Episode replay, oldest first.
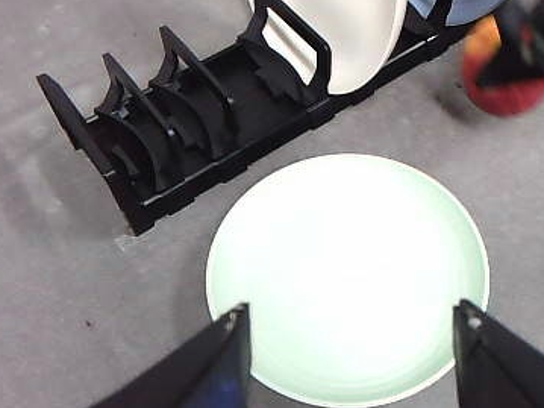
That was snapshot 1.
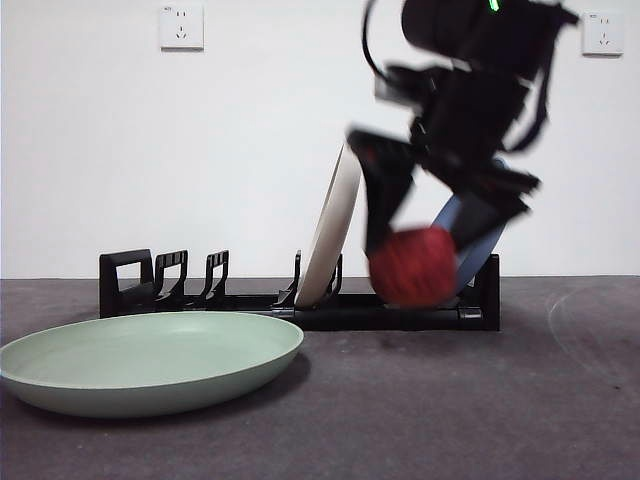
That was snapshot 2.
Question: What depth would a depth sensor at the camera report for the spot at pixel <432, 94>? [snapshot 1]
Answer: 23.6 inches

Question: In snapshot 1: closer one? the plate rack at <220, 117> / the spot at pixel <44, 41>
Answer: the plate rack at <220, 117>

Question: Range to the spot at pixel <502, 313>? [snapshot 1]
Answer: 19.1 inches

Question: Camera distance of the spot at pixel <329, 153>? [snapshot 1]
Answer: 22.7 inches

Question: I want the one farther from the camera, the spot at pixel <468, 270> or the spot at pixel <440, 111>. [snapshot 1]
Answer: the spot at pixel <440, 111>

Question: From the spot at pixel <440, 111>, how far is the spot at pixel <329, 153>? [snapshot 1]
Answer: 4.2 inches

